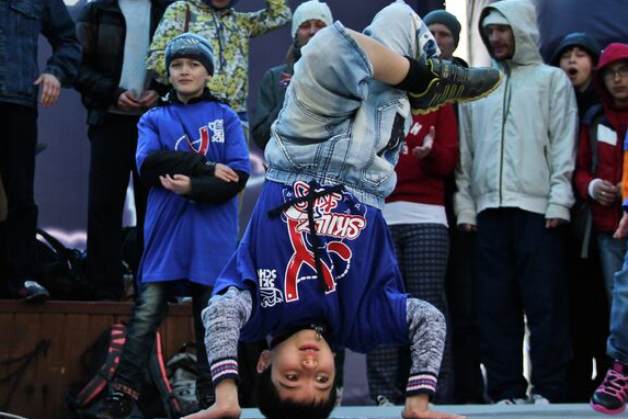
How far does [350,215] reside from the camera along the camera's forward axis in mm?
7886

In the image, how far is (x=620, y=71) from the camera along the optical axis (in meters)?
12.8

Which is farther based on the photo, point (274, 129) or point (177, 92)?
point (177, 92)

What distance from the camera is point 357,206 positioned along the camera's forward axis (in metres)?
7.95

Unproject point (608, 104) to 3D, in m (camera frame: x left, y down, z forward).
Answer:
(-1.61, -0.57, 13.01)

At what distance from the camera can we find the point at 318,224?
25.6 feet

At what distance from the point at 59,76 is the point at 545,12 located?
3.95 m

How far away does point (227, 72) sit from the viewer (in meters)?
12.7

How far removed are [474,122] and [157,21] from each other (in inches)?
73.0

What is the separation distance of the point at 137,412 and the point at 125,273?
2.51 metres

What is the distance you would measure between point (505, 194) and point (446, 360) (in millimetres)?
1010

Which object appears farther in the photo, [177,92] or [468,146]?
[468,146]

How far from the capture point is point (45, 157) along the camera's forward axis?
45.7ft

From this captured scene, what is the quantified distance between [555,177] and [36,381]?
3.13m

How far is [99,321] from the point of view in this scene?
11.6 meters

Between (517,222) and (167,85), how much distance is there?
201 cm

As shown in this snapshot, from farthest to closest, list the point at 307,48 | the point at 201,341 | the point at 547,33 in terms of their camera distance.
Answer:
the point at 547,33, the point at 201,341, the point at 307,48

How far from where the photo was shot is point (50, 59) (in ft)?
38.8

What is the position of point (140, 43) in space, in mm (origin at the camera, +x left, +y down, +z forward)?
(937, -899, 12891)

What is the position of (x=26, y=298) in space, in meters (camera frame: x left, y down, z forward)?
(1.36, 0.42, 11.28)

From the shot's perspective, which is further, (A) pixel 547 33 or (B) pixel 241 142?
(A) pixel 547 33

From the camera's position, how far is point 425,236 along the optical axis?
12391 millimetres

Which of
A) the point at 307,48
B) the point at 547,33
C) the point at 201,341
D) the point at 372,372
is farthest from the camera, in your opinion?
the point at 547,33
